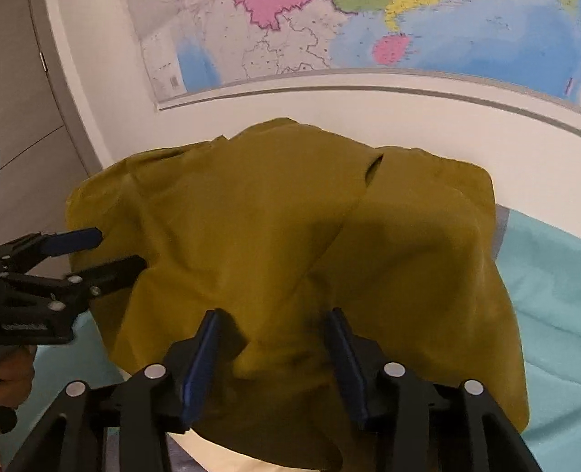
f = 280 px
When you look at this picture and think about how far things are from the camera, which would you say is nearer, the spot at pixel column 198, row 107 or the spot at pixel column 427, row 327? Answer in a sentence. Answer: The nearer one is the spot at pixel column 427, row 327.
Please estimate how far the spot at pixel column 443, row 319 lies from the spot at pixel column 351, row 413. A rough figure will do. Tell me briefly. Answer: Roughly 63 mm.
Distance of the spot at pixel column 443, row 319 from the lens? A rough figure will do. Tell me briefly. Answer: Around 105 mm.
